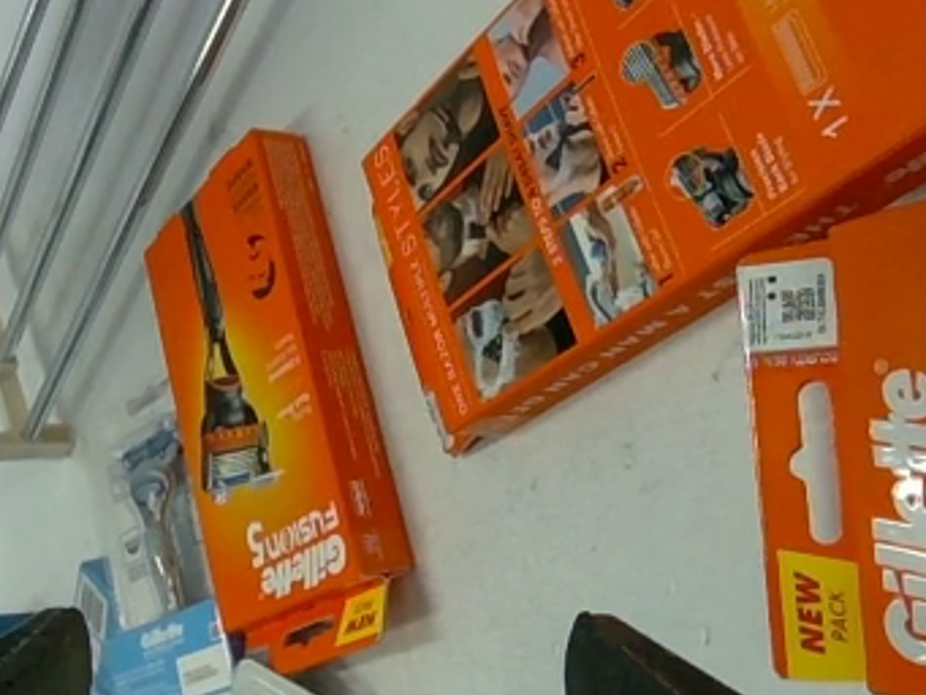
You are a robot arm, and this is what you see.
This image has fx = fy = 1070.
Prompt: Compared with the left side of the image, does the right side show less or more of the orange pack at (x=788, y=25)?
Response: more

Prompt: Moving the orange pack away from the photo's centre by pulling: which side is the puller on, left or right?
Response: right

